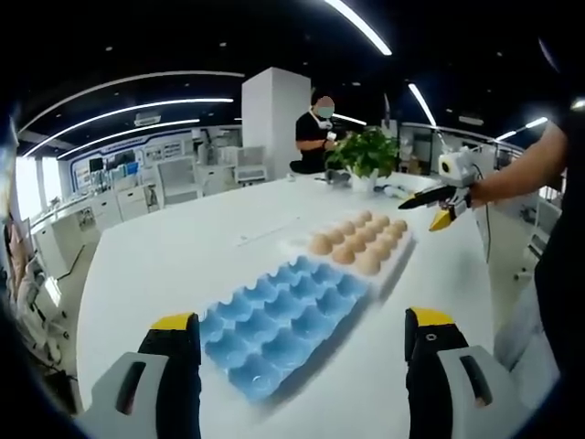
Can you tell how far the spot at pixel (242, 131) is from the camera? It's about 3853 mm away.
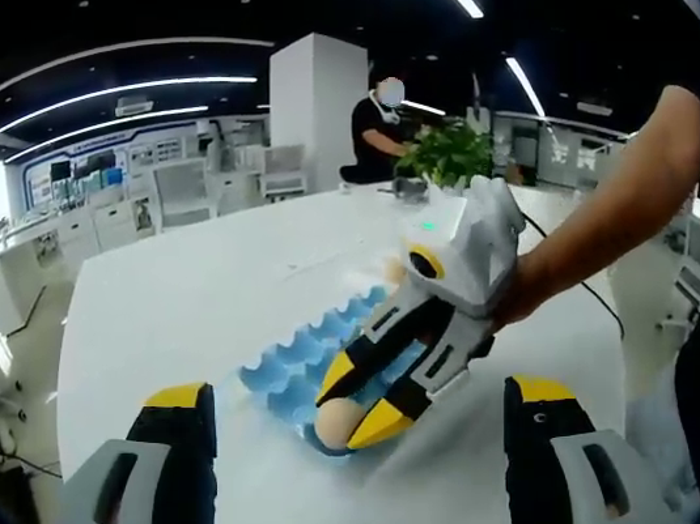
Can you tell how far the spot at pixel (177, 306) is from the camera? It's about 397 mm away.
